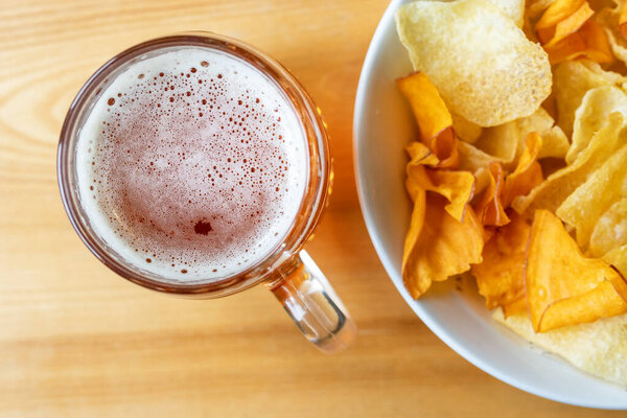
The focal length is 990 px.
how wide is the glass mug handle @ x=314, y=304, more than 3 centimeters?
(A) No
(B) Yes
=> A
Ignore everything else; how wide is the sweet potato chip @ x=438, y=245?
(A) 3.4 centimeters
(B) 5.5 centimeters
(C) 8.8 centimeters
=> A
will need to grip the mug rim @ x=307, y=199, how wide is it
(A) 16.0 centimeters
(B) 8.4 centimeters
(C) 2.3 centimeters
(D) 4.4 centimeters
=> B
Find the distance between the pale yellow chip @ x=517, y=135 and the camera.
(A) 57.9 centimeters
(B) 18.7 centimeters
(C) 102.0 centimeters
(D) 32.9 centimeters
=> D
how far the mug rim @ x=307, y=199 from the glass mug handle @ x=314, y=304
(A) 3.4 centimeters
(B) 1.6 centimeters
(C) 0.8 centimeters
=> A
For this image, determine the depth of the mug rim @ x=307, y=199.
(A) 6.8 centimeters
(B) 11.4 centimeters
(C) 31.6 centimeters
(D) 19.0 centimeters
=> C
